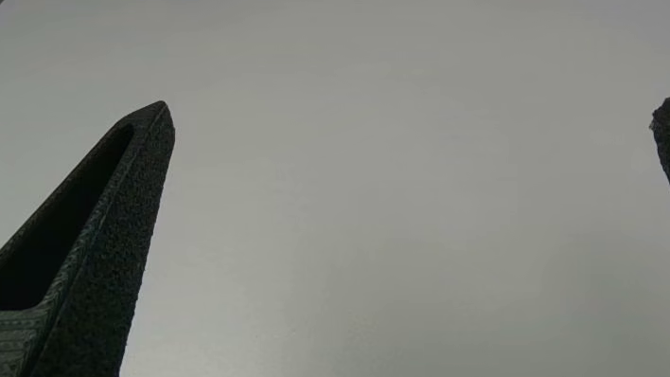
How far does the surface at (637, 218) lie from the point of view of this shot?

10.3 in, roughly.

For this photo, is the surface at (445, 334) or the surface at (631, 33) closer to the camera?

The surface at (445, 334) is nearer the lens.

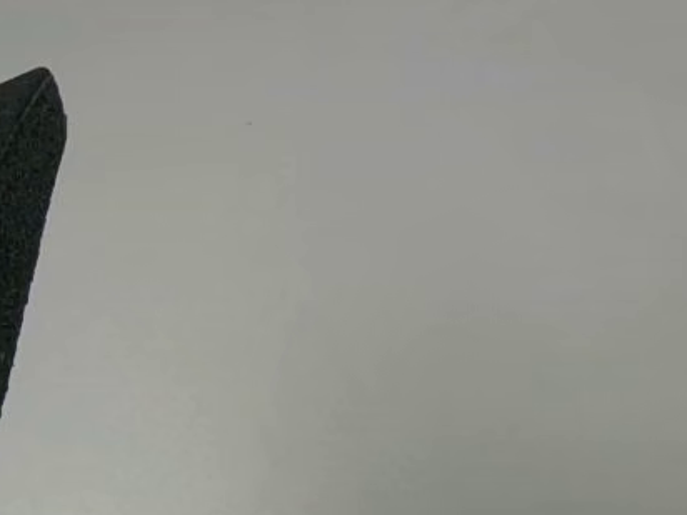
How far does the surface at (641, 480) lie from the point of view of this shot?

9.1 in, roughly.

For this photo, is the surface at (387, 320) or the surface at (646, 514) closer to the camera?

The surface at (646, 514) is nearer the lens.

